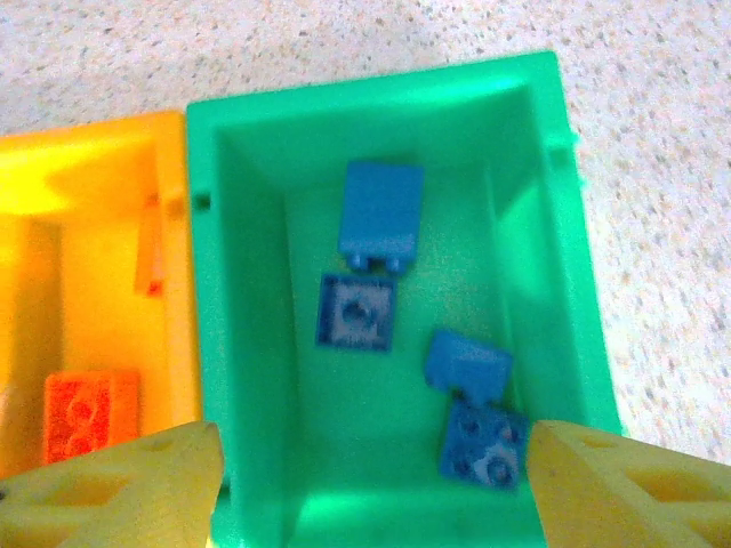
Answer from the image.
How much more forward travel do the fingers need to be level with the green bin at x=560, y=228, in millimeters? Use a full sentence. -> Along the tool axis, the green bin at x=560, y=228 sits beyond the tool tip by 56 mm.
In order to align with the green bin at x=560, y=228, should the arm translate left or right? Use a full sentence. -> Horizontally, the green bin at x=560, y=228 is offset from the gripper to the right.
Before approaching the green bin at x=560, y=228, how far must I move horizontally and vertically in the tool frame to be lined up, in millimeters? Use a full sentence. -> In the gripper's own frame, pointing the fingers straight at the green bin at x=560, y=228 calls for a shift of 55 mm right and 27 mm up.
